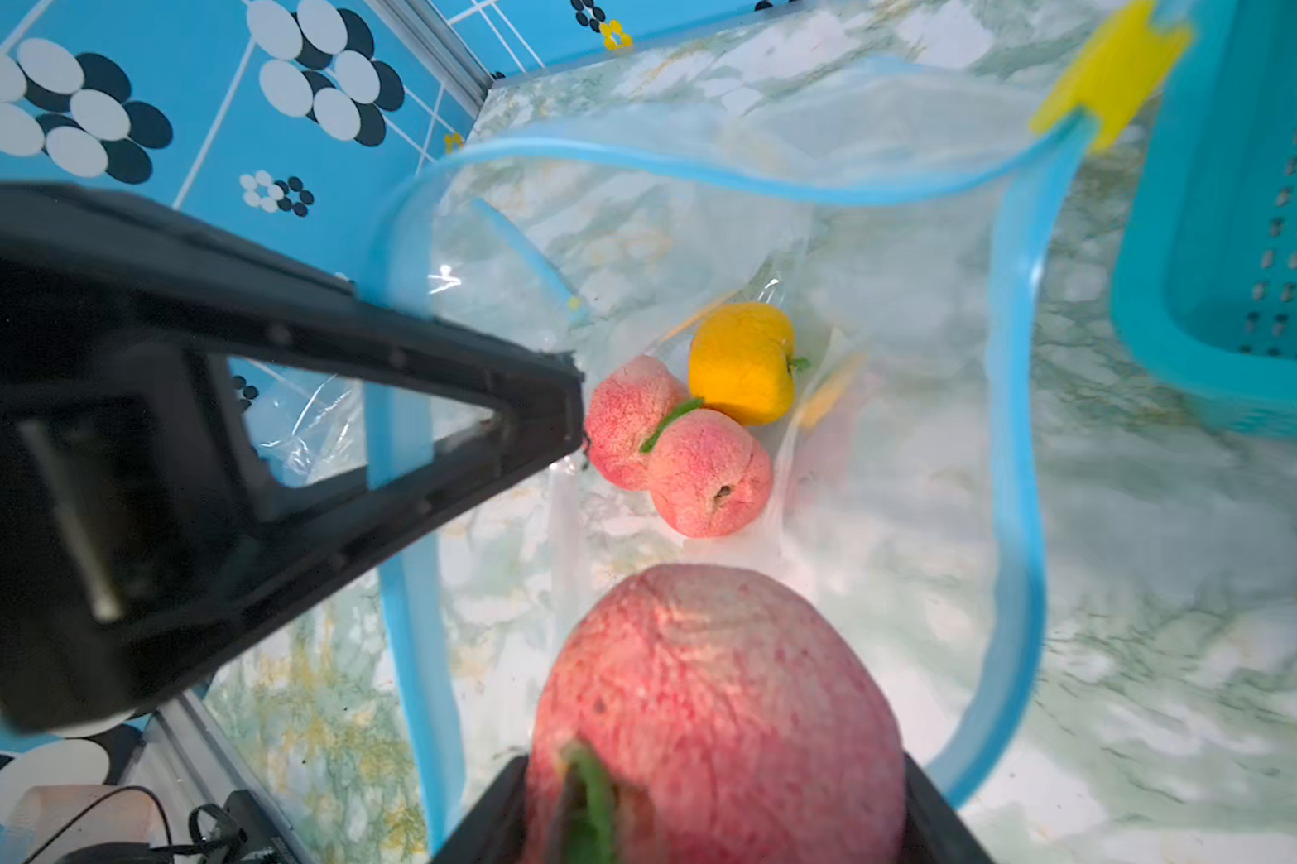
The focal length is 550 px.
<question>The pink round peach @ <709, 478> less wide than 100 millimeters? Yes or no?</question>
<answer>Yes</answer>
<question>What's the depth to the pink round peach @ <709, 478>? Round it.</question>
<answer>0.28 meters</answer>
